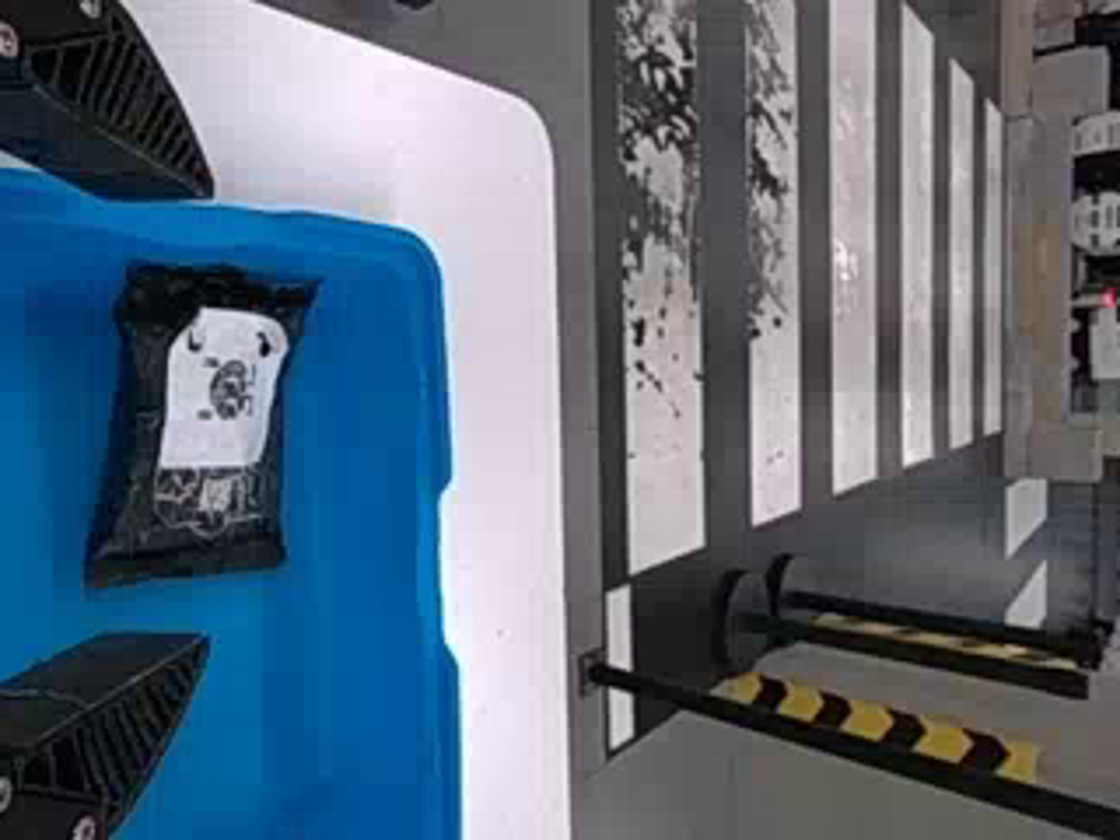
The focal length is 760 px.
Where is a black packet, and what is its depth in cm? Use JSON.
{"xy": [211, 323], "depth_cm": 31.4}
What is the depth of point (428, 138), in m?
0.445
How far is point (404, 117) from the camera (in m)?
0.432
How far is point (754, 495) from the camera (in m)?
2.518
